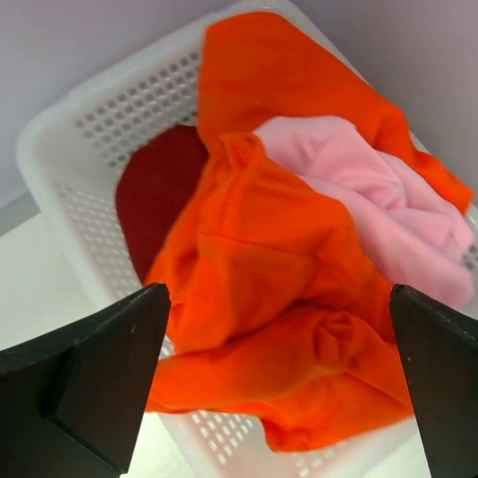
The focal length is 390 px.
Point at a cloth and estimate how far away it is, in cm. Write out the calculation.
Position in the image: (414, 235)
Edges: (296, 118), (472, 294)
Size in the image = sqrt((472 - 296)^2 + (294 - 118)^2) = 249 px
Physical size ≈ 15.7 cm
Depth = focal length * physical size / size in the image = 390 * 15.7 / 249 = 24.6 cm
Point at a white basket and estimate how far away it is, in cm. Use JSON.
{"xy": [75, 150], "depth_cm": 33.2}
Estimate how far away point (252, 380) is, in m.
0.204
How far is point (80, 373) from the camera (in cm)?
8.6
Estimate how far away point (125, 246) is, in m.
0.335
